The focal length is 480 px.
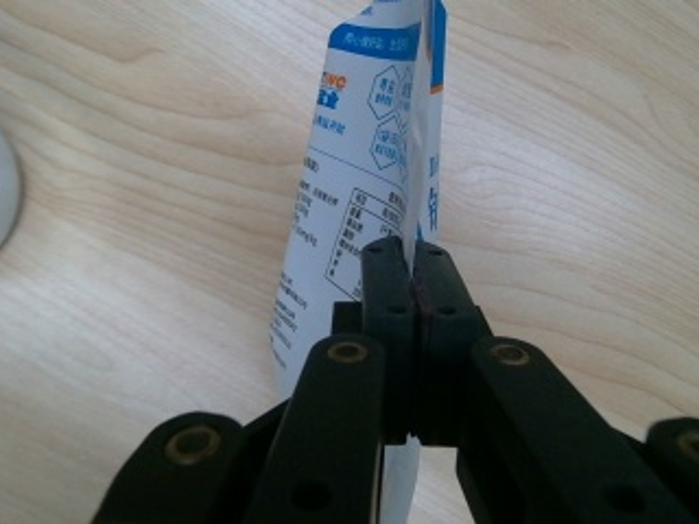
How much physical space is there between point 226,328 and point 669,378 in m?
0.213

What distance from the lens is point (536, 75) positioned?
0.723 ft

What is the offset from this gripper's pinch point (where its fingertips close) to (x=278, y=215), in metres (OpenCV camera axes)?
(-0.043, -0.027, 0.101)

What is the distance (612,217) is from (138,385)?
0.231 metres

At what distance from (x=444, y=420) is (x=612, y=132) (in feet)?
0.655

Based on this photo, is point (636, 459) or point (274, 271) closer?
point (636, 459)

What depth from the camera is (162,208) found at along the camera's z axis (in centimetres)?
21.0

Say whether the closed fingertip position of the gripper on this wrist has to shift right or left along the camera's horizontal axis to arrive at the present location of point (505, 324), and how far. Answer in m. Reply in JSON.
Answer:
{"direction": "right", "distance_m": 0.061}

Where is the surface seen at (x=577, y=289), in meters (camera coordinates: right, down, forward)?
(0.109, 0.013, 0.223)

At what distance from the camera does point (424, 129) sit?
108 mm

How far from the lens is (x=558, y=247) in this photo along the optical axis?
0.222 metres

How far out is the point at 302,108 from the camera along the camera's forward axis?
0.700 ft

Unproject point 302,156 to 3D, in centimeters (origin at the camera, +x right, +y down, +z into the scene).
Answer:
(-2.1, -4.7, 21.3)

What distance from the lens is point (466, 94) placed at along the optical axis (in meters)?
0.218

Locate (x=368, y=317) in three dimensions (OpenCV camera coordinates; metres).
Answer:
(0.003, 0.009, 0.081)

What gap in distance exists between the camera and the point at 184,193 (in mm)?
210

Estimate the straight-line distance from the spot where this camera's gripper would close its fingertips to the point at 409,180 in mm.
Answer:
29

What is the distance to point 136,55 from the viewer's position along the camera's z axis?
208 mm

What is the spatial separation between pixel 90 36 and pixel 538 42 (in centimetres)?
20.2

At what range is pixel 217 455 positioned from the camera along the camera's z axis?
0.184 ft

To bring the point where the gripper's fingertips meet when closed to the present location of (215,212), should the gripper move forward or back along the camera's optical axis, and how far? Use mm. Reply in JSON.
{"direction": "forward", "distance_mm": 99}

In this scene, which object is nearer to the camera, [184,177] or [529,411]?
[529,411]

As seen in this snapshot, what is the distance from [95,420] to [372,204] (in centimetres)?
16.2

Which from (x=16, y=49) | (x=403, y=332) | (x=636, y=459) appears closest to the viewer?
(x=636, y=459)

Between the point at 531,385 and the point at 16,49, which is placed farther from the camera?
the point at 16,49

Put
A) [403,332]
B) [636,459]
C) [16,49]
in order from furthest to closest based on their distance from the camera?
[16,49] > [403,332] > [636,459]

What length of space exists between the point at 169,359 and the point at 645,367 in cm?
22.3
